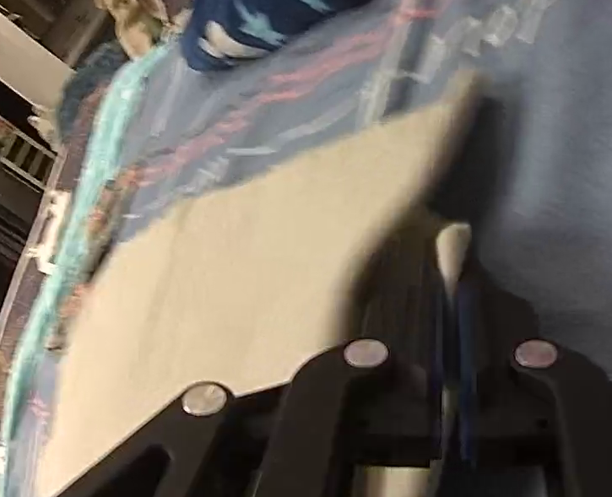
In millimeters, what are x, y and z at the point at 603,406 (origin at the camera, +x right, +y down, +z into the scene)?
(41, 26, 65)

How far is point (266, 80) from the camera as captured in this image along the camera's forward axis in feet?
1.217

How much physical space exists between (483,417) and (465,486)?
52 millimetres

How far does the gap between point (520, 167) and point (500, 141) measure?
1.5 centimetres

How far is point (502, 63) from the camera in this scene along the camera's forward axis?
0.162 metres

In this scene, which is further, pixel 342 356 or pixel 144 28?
pixel 144 28

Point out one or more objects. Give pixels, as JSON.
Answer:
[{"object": "beige cloth", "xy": [243, 258]}]

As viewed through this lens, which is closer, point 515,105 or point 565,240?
point 565,240

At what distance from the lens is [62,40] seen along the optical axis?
11.161ft

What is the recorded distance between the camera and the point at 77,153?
105.8 cm

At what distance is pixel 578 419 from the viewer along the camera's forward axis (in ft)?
0.209

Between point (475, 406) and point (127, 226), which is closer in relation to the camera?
point (475, 406)

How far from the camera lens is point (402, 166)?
0.164 m

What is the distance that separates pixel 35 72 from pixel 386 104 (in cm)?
350.7

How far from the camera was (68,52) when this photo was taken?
10.389 feet

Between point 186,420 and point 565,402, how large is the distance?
0.056 meters

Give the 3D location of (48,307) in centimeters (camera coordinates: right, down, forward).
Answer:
(-44.4, 12.3, 81.1)

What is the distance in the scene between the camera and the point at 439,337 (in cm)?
9.4
